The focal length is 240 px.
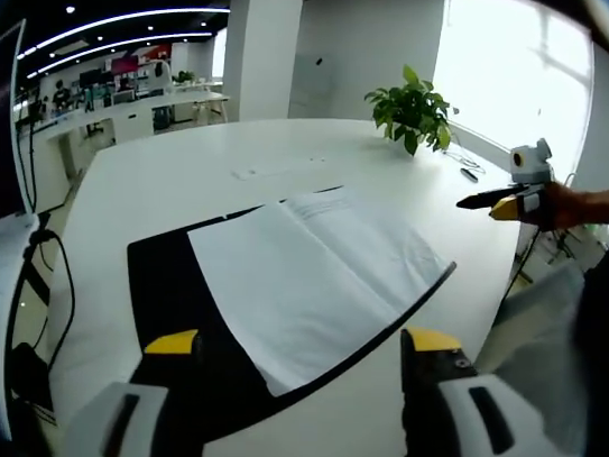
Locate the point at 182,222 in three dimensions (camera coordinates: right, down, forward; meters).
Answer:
(-0.218, -0.010, 0.382)

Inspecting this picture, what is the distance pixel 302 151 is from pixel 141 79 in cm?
494.6

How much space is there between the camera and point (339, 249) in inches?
14.31

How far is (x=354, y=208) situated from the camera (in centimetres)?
47.4

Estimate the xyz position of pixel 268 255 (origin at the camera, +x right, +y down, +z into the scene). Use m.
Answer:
(-0.053, 0.040, 0.343)

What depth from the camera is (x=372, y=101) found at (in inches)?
35.92

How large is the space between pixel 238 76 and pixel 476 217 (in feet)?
9.238

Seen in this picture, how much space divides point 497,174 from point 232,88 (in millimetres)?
2906

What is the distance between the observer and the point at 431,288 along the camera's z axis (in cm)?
32.6

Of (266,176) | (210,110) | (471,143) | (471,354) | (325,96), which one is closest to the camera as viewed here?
(471,354)

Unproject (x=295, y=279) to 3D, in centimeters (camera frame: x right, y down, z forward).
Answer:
(-1.2, 6.8, 31.3)

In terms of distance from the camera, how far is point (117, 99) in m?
2.490

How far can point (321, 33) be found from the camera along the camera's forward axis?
2598mm

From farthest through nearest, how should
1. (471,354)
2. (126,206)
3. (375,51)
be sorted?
(375,51)
(126,206)
(471,354)

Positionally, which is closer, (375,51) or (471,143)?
(471,143)

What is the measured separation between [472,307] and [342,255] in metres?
0.239

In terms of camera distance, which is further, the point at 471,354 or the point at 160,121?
the point at 160,121

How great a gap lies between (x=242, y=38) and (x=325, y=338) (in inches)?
118.33

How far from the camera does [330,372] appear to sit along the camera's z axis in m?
0.215

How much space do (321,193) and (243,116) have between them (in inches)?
102.82

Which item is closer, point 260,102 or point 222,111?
point 222,111

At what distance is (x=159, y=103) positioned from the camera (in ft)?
5.800

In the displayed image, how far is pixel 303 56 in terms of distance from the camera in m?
2.929
